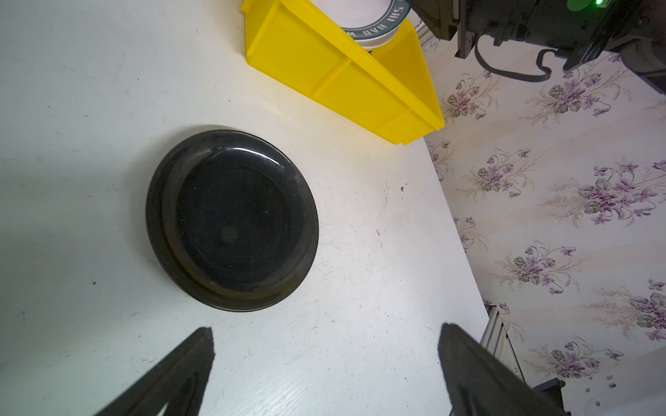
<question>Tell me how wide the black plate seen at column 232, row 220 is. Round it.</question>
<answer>Approx. 15 centimetres.</answer>
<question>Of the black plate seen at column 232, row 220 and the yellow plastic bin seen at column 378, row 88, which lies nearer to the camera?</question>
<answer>The black plate.</answer>
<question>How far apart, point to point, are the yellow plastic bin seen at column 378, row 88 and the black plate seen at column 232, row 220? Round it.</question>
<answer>Approx. 26 centimetres.</answer>
